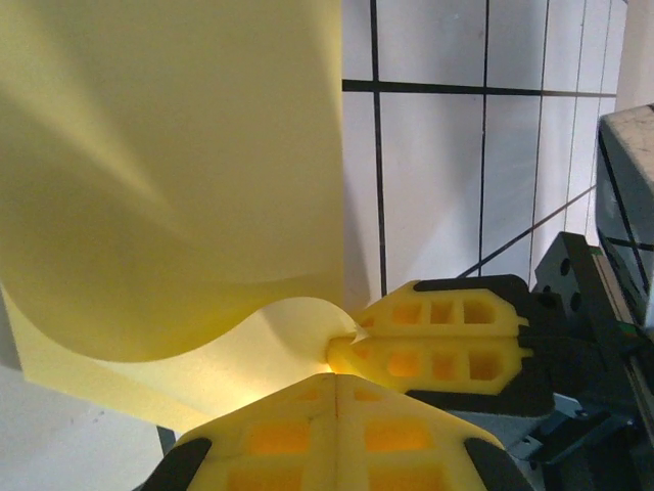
- nearest to cam (the spot at pixel column 35, row 124|the spot at pixel column 208, row 327): The spot at pixel column 35, row 124.
- closer to viewer the spot at pixel column 331, row 15 vs the spot at pixel column 198, row 318: The spot at pixel column 198, row 318.
- lens-to-spot at pixel column 559, row 354 distance: 4.6 in.
